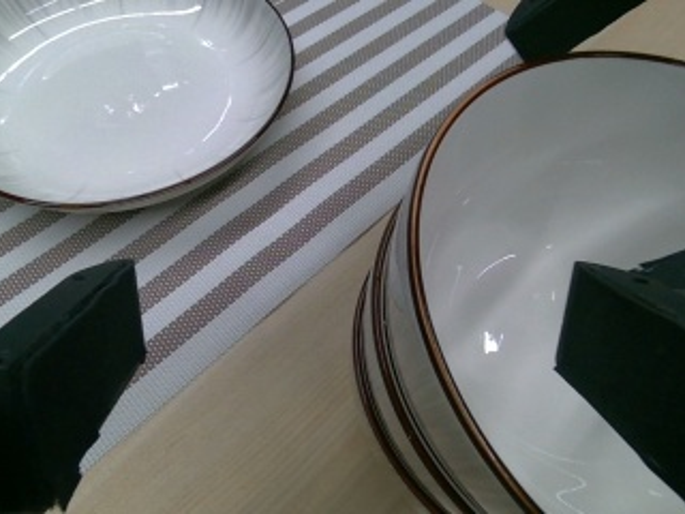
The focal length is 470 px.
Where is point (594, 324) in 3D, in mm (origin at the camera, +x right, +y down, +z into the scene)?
(43, 12, 82)

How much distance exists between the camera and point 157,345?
0.631 ft

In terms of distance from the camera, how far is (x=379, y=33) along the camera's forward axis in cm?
30.4

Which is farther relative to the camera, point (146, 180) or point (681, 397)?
point (146, 180)

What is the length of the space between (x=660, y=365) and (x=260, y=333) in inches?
6.07

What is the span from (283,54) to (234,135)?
0.051 metres

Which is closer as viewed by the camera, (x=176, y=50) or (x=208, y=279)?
(x=208, y=279)

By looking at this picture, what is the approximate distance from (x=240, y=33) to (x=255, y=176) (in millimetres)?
96

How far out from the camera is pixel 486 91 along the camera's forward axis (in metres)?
0.101

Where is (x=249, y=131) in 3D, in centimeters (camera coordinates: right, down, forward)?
(-4.8, -6.4, 23.4)

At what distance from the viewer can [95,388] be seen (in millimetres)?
73

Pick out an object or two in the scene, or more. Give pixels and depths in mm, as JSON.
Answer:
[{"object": "top bowl", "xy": [581, 183], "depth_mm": 140}]

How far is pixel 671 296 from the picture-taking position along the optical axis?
7.5cm

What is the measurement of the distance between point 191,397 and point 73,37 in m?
0.225

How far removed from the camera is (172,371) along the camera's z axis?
18.8 centimetres

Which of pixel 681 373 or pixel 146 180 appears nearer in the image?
pixel 681 373

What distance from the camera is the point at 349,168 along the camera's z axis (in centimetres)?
24.8

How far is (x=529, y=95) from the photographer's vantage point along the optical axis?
0.369 feet
